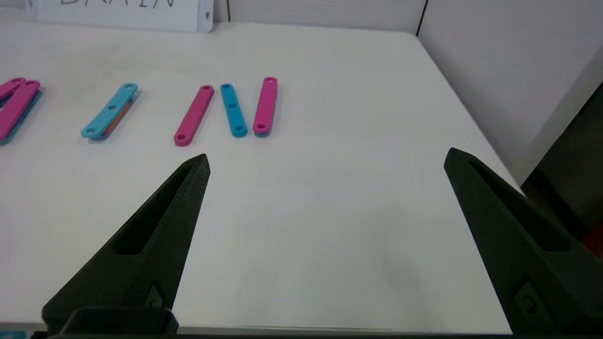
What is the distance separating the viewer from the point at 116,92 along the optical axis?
390 mm

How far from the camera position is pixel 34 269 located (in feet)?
0.74

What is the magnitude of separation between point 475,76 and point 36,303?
563mm

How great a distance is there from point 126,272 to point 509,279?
0.330 feet

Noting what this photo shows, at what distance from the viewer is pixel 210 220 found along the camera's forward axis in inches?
10.48

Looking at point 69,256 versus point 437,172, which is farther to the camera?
point 437,172

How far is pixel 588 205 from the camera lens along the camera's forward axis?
1.15 metres

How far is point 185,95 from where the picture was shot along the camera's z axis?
416mm

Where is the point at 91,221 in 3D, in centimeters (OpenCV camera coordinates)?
(-18.2, 4.1, 26.0)

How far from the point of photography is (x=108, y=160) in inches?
12.48

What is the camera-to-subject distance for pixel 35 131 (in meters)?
0.34

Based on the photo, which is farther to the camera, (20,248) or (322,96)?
(322,96)

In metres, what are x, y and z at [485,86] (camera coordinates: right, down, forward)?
(0.263, -0.126, 0.441)

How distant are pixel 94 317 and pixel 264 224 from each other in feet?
0.68

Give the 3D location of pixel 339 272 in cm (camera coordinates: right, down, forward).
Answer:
(2.8, 7.6, 23.7)

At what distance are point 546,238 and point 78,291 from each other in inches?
4.62

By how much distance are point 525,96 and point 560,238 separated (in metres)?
0.37

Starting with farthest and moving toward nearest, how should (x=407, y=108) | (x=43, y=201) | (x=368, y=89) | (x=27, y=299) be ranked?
(x=368, y=89) > (x=407, y=108) > (x=43, y=201) > (x=27, y=299)

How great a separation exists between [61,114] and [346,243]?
1.225ft

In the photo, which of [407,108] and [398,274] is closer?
[398,274]

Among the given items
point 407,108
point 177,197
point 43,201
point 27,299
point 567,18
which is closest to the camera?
point 177,197

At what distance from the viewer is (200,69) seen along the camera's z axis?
0.47 metres

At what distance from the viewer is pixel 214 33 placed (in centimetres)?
58.2
